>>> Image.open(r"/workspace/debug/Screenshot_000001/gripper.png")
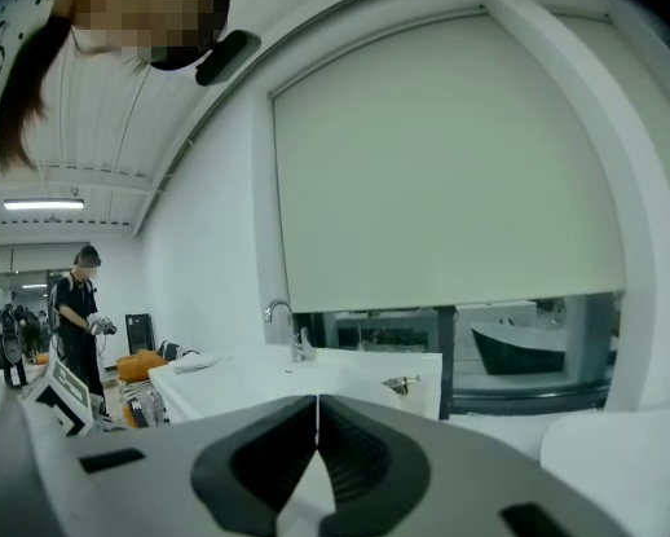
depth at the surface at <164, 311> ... 180.7 cm
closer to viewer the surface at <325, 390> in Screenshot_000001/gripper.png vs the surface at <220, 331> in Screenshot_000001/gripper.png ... The surface at <325, 390> in Screenshot_000001/gripper.png
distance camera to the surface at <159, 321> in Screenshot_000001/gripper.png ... 197.6 cm
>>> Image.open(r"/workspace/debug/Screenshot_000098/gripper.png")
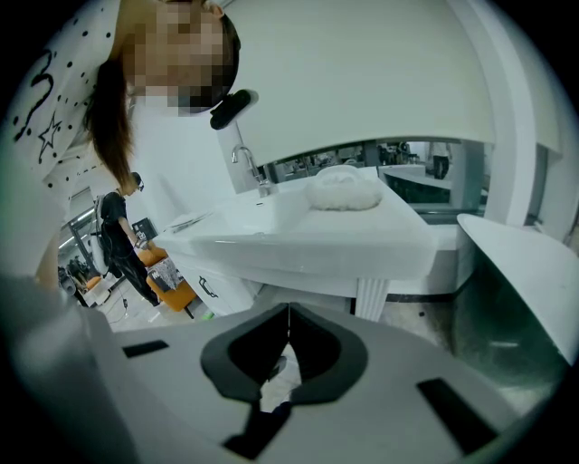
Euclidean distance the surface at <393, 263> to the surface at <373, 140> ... 73.6 cm
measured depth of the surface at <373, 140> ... 54.9 cm
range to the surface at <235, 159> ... 47.6 cm
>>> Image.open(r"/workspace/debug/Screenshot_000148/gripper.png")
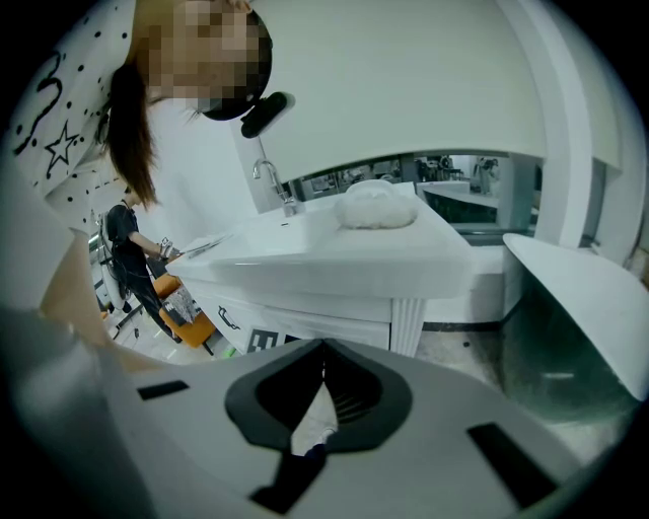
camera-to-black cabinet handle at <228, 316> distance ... 51.7 cm
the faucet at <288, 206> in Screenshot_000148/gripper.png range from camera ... 63.8 cm
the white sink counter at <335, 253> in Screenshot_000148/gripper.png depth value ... 17.0 cm
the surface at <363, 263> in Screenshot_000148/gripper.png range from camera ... 14.6 cm
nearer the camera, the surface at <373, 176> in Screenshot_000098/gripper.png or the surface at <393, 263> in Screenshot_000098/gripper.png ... The surface at <393, 263> in Screenshot_000098/gripper.png
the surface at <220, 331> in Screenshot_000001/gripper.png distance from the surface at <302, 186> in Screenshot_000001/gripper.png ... 103.1 cm
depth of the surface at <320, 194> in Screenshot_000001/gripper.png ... 96.9 cm
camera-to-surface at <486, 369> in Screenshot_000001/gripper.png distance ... 111.1 cm
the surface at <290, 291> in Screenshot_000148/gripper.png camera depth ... 21.0 cm
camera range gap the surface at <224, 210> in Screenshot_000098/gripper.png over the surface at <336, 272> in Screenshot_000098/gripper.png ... 60.9 cm
